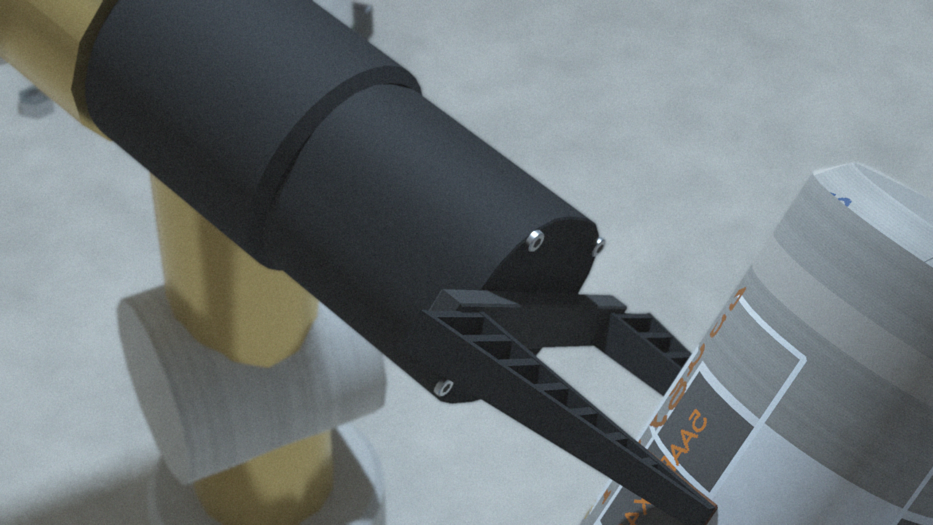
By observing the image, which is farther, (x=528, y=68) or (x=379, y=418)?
(x=528, y=68)

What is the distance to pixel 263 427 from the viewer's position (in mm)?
731

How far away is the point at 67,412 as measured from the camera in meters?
0.90

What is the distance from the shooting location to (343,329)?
2.415 feet

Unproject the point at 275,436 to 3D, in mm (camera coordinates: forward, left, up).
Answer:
(740, 79, -72)

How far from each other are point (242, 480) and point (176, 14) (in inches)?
14.71

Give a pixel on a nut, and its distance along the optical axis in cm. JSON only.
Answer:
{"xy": [35, 103], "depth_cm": 107.5}

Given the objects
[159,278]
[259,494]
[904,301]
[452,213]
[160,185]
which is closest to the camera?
[904,301]

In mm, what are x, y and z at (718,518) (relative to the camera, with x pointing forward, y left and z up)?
(355, -50, -51)

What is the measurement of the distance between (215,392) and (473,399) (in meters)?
0.31

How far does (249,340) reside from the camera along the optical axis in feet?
2.33

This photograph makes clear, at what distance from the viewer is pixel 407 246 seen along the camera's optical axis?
397 millimetres

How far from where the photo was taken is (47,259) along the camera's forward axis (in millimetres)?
983

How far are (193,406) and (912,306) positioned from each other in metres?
0.42

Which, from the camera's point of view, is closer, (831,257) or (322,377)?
(831,257)

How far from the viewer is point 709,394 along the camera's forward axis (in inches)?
14.27

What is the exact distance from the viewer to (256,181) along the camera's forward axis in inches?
16.24

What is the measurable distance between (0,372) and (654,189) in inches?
14.78
